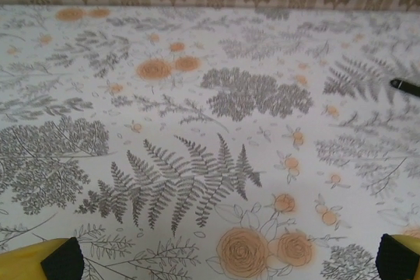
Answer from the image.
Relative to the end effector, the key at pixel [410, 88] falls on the right.
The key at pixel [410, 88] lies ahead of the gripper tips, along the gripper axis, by 29.5 cm.
